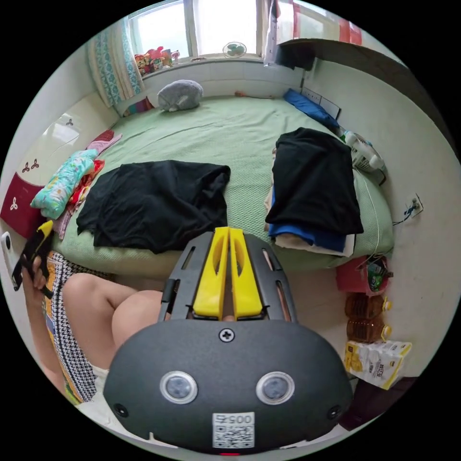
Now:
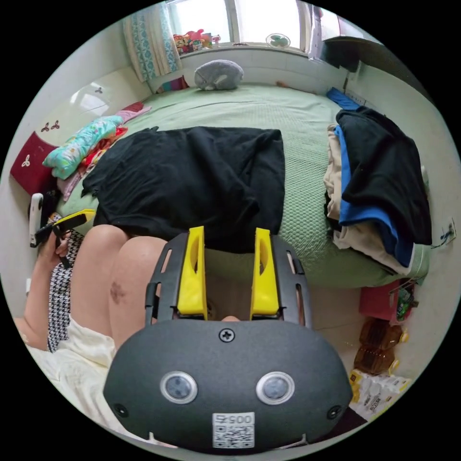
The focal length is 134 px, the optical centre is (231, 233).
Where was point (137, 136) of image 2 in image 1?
[119, 170]
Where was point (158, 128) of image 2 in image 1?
[135, 162]
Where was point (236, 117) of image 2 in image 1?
[199, 148]
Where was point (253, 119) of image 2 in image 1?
[214, 148]
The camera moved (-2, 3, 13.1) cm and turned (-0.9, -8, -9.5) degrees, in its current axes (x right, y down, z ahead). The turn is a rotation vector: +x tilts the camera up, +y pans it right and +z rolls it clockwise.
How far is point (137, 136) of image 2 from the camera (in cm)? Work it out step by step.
In image 1: (119, 170)
Lens distortion: too large to triangulate
Depth: about 37.4 cm
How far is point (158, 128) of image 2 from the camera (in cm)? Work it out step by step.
In image 1: (135, 162)
Lens distortion: too large to triangulate
Depth: about 41.9 cm
